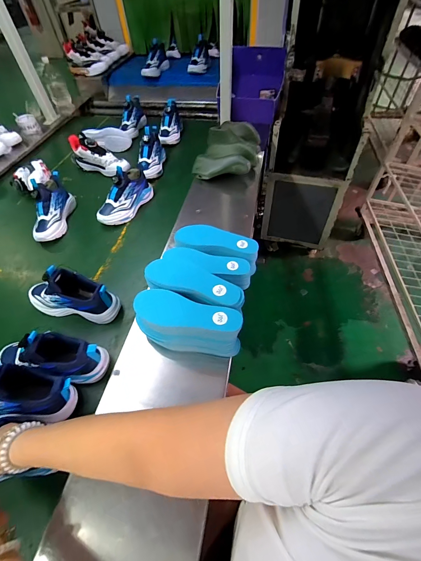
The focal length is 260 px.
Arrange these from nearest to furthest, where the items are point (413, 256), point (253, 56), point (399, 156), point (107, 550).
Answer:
point (107, 550), point (253, 56), point (413, 256), point (399, 156)

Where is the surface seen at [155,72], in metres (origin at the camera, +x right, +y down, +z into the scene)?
(-0.283, -1.064, 1.343)

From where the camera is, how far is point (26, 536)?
16.47 inches

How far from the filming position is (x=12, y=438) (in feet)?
1.181

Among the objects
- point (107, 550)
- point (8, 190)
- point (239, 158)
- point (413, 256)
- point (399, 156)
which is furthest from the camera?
point (399, 156)

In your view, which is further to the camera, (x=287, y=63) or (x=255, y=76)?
(x=255, y=76)

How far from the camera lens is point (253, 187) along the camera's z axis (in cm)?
96.9

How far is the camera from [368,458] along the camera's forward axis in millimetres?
153

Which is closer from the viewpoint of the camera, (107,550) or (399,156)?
(107,550)

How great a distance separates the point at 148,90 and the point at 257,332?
4.598 ft

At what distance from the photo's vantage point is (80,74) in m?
1.361

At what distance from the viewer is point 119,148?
1124 millimetres

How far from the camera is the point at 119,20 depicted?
1.481 meters

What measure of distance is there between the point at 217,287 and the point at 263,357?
840mm

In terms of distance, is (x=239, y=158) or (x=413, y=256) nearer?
(x=239, y=158)

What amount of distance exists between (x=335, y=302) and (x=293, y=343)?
33.9 cm

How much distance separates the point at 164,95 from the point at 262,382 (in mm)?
1567

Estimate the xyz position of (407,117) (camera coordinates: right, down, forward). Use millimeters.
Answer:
(873, -722, 1165)

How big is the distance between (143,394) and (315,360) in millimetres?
826

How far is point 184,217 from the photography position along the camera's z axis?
2.670ft

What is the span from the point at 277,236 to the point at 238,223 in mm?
595

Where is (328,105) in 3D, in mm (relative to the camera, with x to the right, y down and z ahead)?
(448, -662, 997)

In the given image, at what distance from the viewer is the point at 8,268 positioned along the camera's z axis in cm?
77.6
